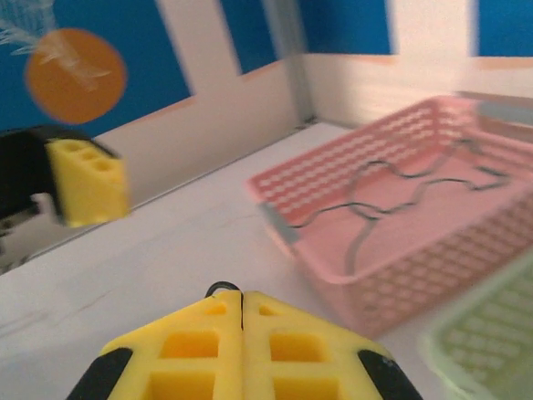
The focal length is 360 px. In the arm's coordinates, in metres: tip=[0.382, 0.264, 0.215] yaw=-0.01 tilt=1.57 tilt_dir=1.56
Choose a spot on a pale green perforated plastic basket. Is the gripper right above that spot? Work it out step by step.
Pale green perforated plastic basket: at (476, 345)
Spot straight below the gripper: below the image
Offset right in the image ≈ 0.104 m
Offset up in the image ≈ 0.081 m
Image right, in the arm's axes = (cos(yaw), sin(yaw)) = (cos(-0.01), sin(-0.01)) = (1.000, -0.010)
Image up, in the arm's axes = (-sin(yaw), cos(yaw)) = (0.010, 1.000)
Move = offset right * image right + offset up * image up = 0.104 * (1.000, -0.010) + 0.081 * (0.010, 1.000) = (0.105, 0.080) m
Target = tip + move = (0.382, 0.264) + (0.105, 0.080) = (0.487, 0.344) m
Length of the move = sqrt(0.105^2 + 0.080^2) = 0.132 m
Lined up (within 0.02 m)? 0.132 >= 0.02, so no
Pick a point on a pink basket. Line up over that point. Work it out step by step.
Pink basket: at (428, 249)
Spot straight below the gripper: below the image
Offset right in the image ≈ 0.105 m
Offset up in the image ≈ 0.144 m
Image right, in the arm's axes = (cos(yaw), sin(yaw)) = (cos(-0.01), sin(-0.01)) = (1.000, -0.010)
Image up, in the arm's axes = (-sin(yaw), cos(yaw)) = (0.010, 1.000)
Move = offset right * image right + offset up * image up = 0.105 * (1.000, -0.010) + 0.144 * (0.010, 1.000) = (0.106, 0.143) m
Target = tip + move = (0.382, 0.264) + (0.106, 0.143) = (0.488, 0.407) m
Length of the move = sqrt(0.106^2 + 0.143^2) = 0.178 m
Lined up before moving (within 0.02 m)? 0.178 >= 0.02, so no
